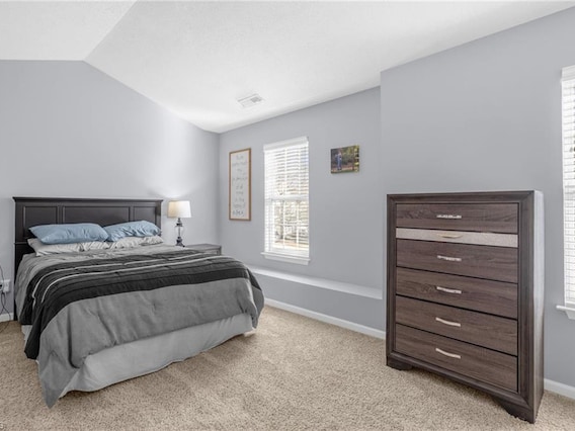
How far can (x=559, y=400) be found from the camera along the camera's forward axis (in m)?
2.17

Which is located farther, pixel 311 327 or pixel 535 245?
pixel 311 327

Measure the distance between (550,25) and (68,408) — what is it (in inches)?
149

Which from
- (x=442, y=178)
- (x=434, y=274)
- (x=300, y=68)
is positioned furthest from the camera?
(x=300, y=68)

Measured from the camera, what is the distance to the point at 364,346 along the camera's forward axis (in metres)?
2.95

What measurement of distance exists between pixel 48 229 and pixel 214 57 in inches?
95.5

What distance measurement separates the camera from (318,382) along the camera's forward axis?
2.34 metres

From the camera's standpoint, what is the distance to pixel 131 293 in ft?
7.85

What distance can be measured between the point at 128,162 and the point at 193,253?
1.91 metres

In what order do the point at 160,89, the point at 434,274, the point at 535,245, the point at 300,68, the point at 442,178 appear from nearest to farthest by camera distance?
the point at 535,245
the point at 434,274
the point at 442,178
the point at 300,68
the point at 160,89

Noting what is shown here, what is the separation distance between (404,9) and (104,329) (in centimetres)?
287

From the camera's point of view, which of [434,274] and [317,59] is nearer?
[434,274]

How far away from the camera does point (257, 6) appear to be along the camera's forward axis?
2.58 meters

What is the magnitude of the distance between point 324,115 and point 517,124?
6.51 ft

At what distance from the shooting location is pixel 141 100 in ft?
15.0

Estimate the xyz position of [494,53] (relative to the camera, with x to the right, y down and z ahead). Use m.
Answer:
(1.46, -1.15, 2.49)

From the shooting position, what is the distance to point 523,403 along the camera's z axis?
1.94m

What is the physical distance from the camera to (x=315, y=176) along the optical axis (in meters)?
4.01

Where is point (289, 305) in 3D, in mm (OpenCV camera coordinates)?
(16, 1016, 3981)

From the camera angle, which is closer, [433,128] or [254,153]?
[433,128]

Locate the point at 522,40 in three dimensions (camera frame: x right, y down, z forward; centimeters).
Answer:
(158, -117, 237)

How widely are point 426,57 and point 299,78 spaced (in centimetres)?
119

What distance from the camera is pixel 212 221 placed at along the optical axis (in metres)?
5.40
